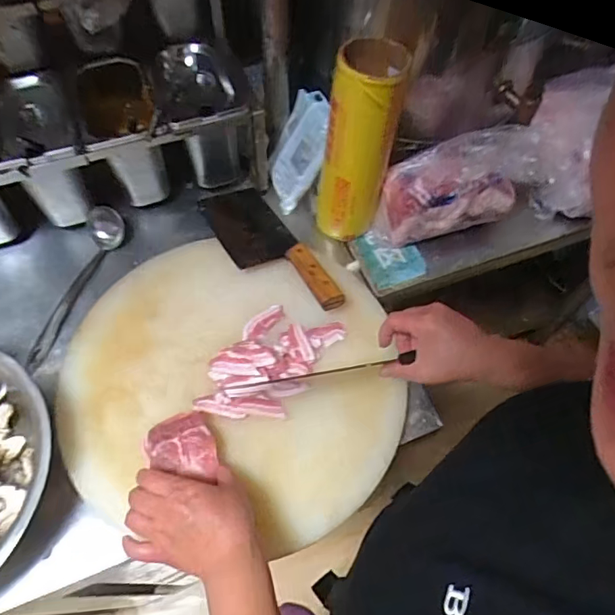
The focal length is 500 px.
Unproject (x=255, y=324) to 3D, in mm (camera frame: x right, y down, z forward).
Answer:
(-65, 22, 632)

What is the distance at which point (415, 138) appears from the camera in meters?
0.795

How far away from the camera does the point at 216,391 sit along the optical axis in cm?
60.6

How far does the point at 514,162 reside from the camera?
2.189 ft

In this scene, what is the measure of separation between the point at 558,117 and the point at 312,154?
342 mm

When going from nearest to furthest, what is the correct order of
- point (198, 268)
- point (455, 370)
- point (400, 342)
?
point (455, 370), point (400, 342), point (198, 268)

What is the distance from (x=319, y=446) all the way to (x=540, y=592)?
0.388 metres

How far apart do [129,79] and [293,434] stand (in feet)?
1.842

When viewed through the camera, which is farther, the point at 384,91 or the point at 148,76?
the point at 148,76

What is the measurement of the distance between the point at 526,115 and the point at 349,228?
28.3cm

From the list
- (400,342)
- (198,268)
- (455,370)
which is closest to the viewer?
(455,370)

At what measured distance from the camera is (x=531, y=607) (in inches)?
7.68

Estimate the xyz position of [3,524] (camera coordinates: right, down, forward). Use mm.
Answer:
(-322, 229, 528)

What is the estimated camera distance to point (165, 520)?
0.457m

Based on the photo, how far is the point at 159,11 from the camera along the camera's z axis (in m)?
0.696

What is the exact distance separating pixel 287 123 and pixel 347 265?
23.9cm

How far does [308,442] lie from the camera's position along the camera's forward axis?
575mm

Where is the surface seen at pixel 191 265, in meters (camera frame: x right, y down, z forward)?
(-0.155, -0.056, 0.666)

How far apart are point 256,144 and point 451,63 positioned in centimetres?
29.8

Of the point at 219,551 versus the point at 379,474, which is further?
the point at 379,474

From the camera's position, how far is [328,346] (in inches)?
24.71

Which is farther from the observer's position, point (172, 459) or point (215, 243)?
point (215, 243)

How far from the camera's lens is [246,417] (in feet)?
1.895
